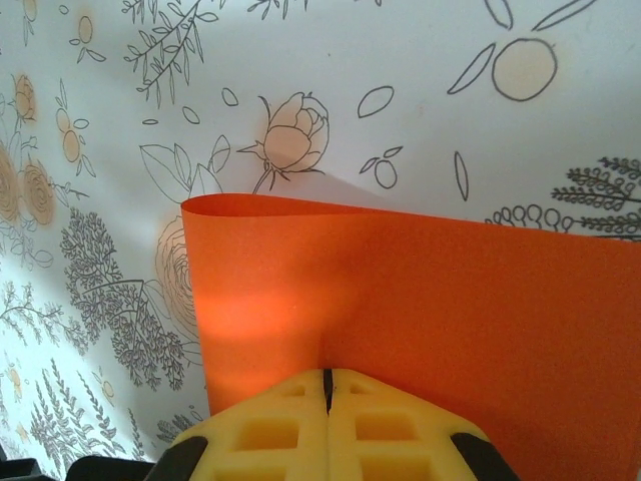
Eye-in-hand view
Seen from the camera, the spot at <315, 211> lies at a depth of 0.08 m.
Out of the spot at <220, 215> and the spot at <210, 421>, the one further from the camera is the spot at <220, 215>.
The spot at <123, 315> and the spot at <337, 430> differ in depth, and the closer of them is the spot at <337, 430>.
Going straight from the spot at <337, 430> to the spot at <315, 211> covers 0.04 m.
